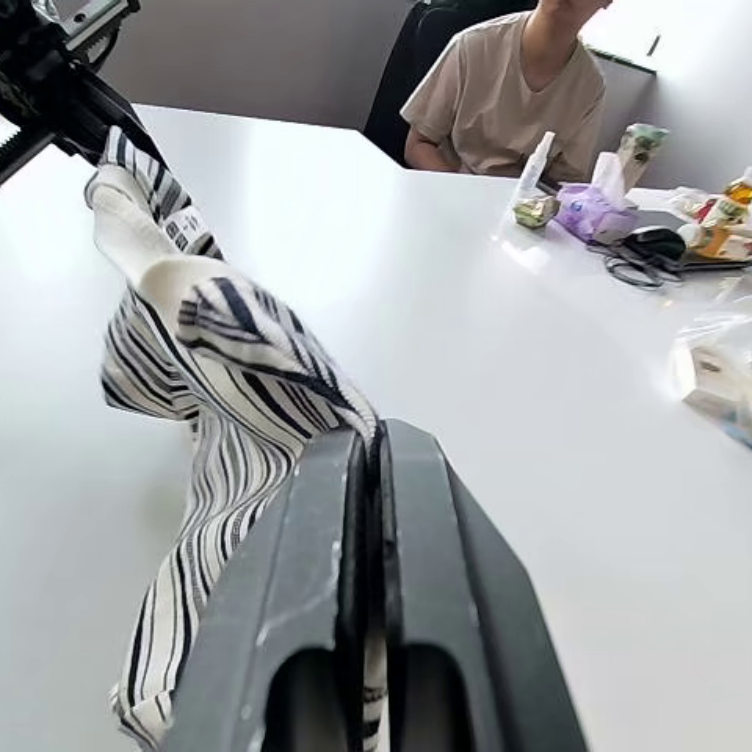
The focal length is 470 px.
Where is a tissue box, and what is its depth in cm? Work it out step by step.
Location: (588, 215)
Opposite edges: (558, 194), (626, 236)
Apparent size = sqrt((626 - 558)**2 + (236 - 194)**2) = 80 px
Physical size ~ 14.1 cm
Depth = focal length * physical size / apparent size = 470 * 14.1 / 80 = 82.8 cm
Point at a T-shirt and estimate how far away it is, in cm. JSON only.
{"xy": [462, 118], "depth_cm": 118.3}
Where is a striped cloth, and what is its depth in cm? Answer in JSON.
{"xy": [292, 400], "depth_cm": 9.5}
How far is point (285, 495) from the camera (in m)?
0.070
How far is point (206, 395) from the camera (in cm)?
11.1
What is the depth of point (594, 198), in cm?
83.2
